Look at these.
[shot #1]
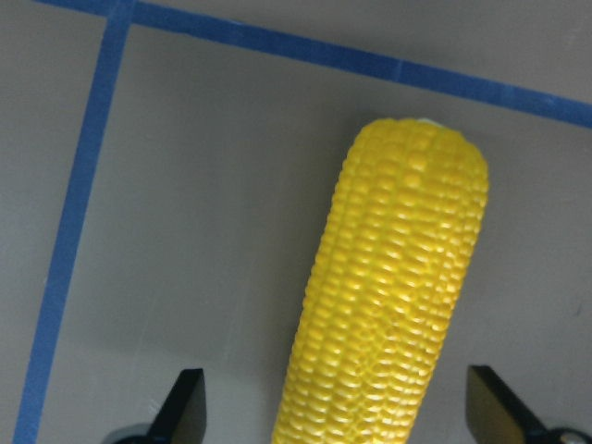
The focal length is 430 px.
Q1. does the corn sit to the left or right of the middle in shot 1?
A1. right

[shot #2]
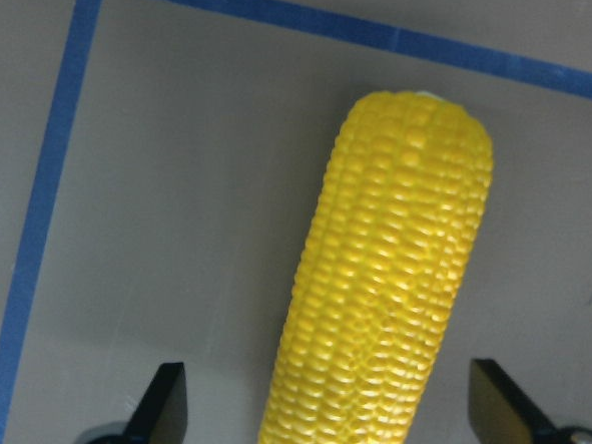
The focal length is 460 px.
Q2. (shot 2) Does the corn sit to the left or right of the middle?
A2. right

